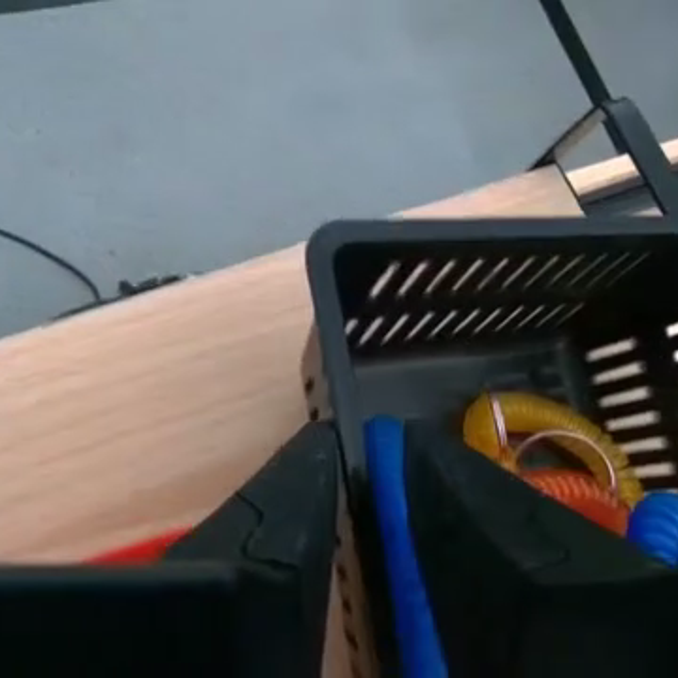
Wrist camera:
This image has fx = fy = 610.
Left or right: which way must the jaws travel to line up with the black basket located at (x=648, y=285)?
Right.
How far to go forward till I'm level with the black basket located at (x=648, y=285)?
2.9 inches.
How much higher or lower than the tool line is the black basket located at (x=648, y=285), as seen by the wrist camera?
0.5 inches up.
